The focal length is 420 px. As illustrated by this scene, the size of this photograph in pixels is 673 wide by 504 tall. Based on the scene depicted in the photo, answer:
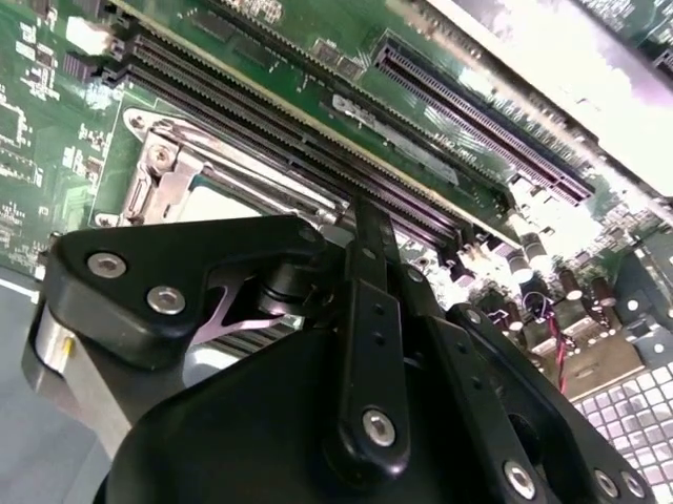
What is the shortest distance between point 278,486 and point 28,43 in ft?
0.510

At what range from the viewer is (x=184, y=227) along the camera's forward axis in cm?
9.5

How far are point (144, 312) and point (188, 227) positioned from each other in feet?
0.098

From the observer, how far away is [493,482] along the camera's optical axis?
0.063m

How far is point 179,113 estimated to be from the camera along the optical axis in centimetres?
14.5

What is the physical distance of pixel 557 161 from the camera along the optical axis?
0.455 feet

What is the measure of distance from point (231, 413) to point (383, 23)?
0.113 metres

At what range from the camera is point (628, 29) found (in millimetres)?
117

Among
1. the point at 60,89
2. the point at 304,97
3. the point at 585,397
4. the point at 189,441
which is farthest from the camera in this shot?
the point at 585,397

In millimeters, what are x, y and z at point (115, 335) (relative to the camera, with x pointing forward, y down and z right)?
(70, 15, -37)

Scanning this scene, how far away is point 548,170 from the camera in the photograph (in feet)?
0.456

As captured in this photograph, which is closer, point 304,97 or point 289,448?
point 289,448

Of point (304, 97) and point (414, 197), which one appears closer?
point (304, 97)

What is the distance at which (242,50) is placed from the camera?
11.1 cm

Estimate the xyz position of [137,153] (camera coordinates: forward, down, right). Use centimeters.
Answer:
(15.8, -3.6, -7.6)

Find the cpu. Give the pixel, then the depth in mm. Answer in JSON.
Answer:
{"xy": [216, 201], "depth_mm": 161}

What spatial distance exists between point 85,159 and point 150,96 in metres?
0.043

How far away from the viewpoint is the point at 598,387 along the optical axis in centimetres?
17.6
